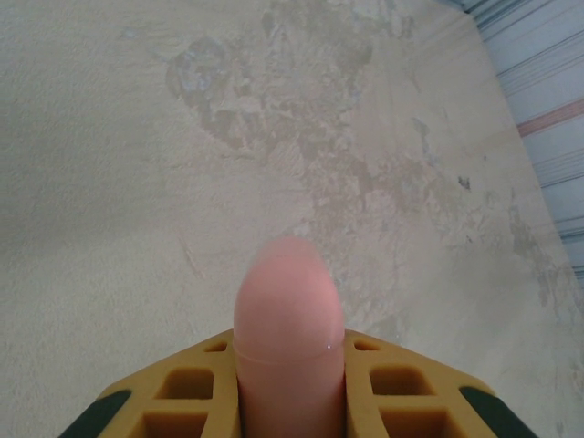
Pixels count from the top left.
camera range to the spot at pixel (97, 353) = 14.5 centimeters
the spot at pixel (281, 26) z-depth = 27.8 centimeters
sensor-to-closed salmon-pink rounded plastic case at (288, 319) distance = 6.1 centimeters
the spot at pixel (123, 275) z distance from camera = 15.9 centimeters
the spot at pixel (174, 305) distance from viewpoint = 17.0 centimeters
